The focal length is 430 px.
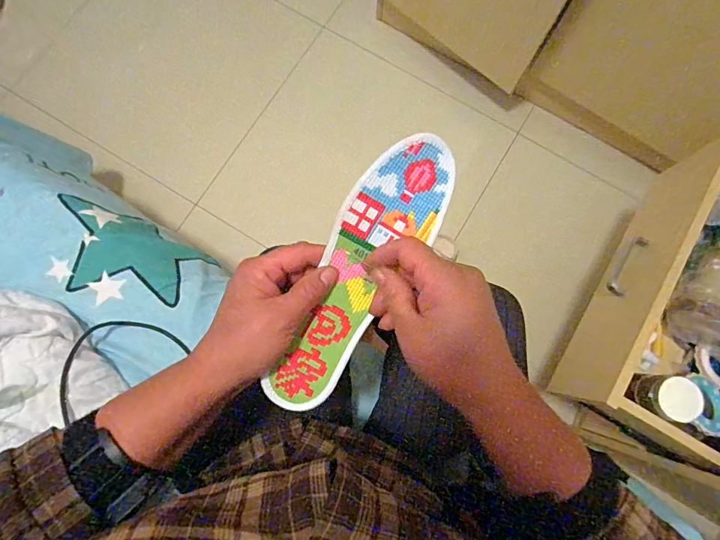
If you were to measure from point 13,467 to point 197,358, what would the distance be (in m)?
0.113

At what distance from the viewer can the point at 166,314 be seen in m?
0.524

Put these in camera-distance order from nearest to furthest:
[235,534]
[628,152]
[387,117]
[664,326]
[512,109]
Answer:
[235,534]
[664,326]
[628,152]
[512,109]
[387,117]

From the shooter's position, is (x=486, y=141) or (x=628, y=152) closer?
(x=628, y=152)

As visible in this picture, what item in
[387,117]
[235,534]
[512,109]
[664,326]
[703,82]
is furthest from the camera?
[387,117]

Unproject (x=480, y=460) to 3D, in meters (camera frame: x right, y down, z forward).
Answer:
(0.072, 0.114, 0.256)

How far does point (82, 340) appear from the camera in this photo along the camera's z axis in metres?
0.486

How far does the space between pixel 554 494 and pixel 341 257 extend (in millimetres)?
192

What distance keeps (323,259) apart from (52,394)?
0.368 metres

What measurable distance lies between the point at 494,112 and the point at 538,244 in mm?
378

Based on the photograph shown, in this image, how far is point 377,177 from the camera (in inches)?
11.34

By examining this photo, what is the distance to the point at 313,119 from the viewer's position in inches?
49.40

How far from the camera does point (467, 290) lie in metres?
0.248

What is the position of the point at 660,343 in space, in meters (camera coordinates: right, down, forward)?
(0.480, 0.117, 0.681)

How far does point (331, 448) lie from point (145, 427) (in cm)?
12.5

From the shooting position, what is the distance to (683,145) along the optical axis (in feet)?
3.016

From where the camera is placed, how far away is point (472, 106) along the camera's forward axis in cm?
116.2

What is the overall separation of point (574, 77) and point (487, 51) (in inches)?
9.02

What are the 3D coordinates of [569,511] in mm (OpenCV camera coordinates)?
(117, 135, 238)

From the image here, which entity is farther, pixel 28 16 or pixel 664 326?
pixel 28 16

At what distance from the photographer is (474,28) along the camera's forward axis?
1.109 meters

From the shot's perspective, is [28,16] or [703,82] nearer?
[703,82]

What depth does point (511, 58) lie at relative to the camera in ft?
3.612
